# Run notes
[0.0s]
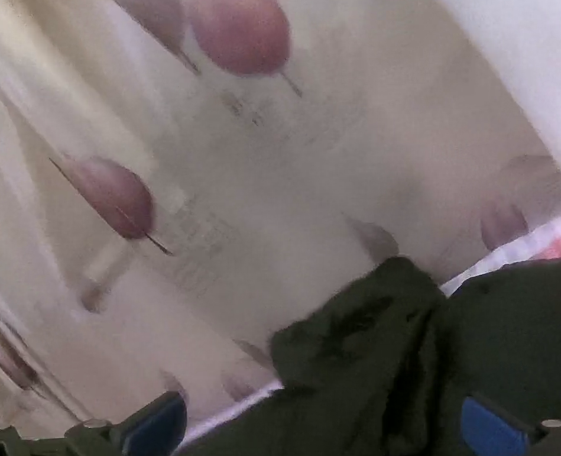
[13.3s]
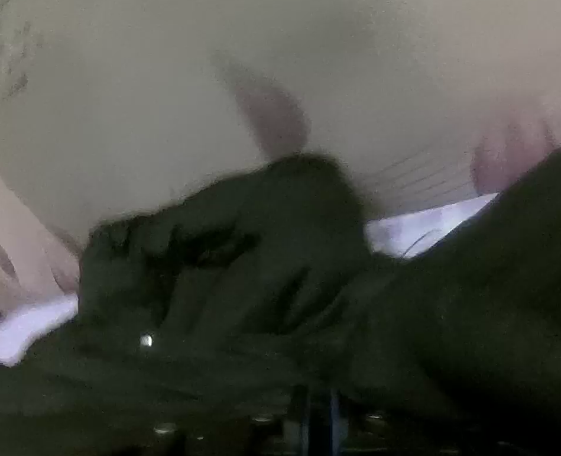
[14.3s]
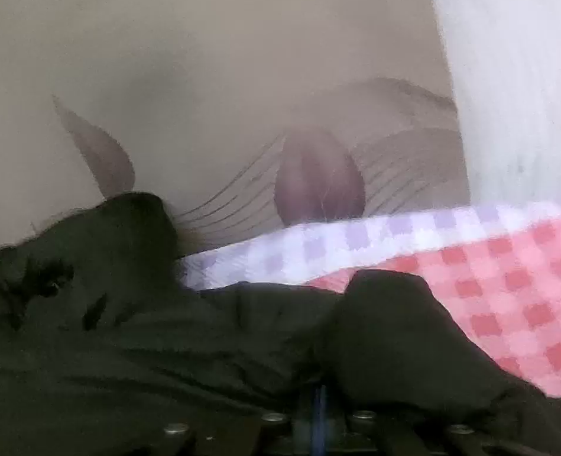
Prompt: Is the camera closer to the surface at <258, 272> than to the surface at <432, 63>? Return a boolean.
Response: False

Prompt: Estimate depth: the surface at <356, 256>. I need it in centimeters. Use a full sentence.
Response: The distance from the camera to the surface at <356, 256> is 25.0 cm.

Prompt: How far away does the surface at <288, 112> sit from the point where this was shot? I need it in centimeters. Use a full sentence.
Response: Measured from the camera, the surface at <288, 112> is 24.4 cm away.

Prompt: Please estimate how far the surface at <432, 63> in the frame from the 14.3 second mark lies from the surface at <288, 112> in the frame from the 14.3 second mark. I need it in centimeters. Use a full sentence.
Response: Measured point to point, the surface at <432, 63> in the frame from the 14.3 second mark and the surface at <288, 112> in the frame from the 14.3 second mark are 8.3 cm apart.

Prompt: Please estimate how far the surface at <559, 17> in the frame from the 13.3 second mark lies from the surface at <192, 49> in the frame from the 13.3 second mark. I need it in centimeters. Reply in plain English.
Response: Straight-line distance, the surface at <559, 17> in the frame from the 13.3 second mark to the surface at <192, 49> in the frame from the 13.3 second mark: 20.6 cm.

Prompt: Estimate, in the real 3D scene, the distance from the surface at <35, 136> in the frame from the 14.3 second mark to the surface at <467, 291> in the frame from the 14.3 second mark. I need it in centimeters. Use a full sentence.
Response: From the surface at <35, 136> in the frame from the 14.3 second mark to the surface at <467, 291> in the frame from the 14.3 second mark it is 30.4 cm.

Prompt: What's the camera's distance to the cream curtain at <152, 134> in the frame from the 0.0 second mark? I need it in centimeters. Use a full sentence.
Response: The cream curtain at <152, 134> in the frame from the 0.0 second mark lies at roughly 52.5 cm from the camera.

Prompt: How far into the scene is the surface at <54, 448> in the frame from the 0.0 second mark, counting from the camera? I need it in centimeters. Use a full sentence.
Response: Seen from the camera, the surface at <54, 448> in the frame from the 0.0 second mark lies at a depth of 7.6 cm.

